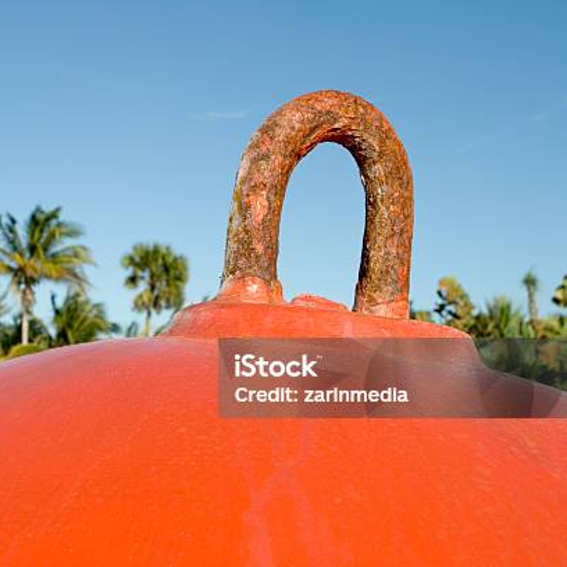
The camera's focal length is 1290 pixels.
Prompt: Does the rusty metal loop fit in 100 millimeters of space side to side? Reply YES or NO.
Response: NO.

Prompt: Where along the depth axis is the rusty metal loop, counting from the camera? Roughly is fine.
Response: 1114 millimeters.

